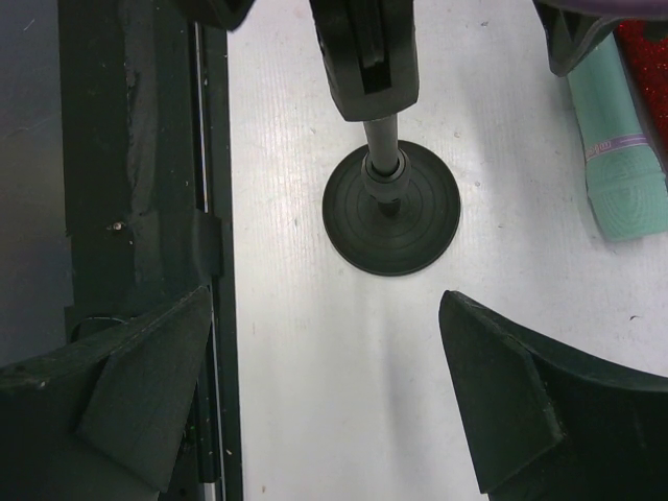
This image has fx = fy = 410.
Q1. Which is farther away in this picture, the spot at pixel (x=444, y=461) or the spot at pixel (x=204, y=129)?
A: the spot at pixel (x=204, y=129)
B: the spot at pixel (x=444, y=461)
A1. A

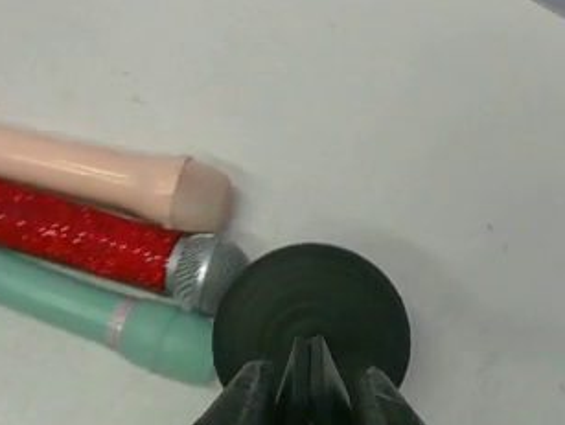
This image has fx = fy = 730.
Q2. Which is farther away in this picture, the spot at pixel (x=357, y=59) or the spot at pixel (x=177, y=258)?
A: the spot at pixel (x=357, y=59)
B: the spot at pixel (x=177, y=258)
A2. A

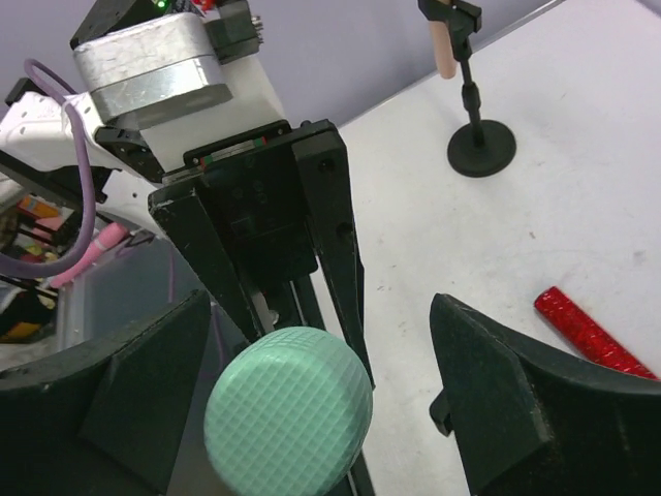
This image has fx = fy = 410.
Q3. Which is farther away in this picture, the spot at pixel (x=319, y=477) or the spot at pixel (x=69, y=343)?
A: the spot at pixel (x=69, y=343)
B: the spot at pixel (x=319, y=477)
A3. A

